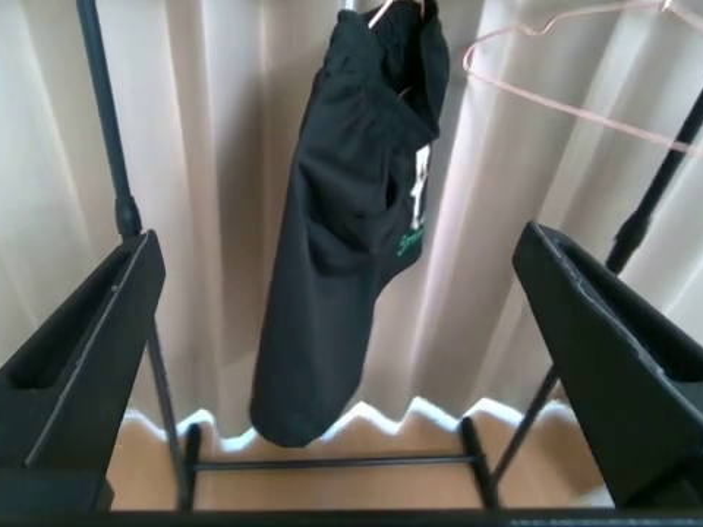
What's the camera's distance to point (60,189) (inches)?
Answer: 32.2 in
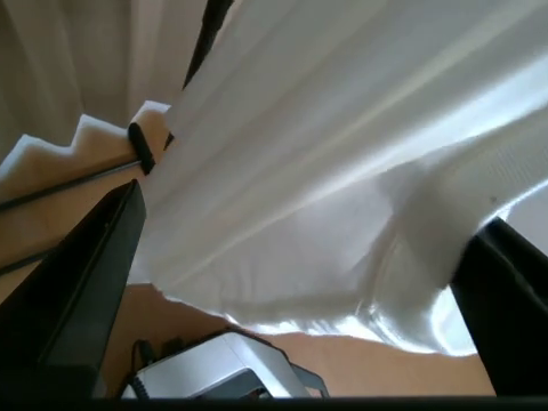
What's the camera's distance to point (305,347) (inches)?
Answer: 49.6 in
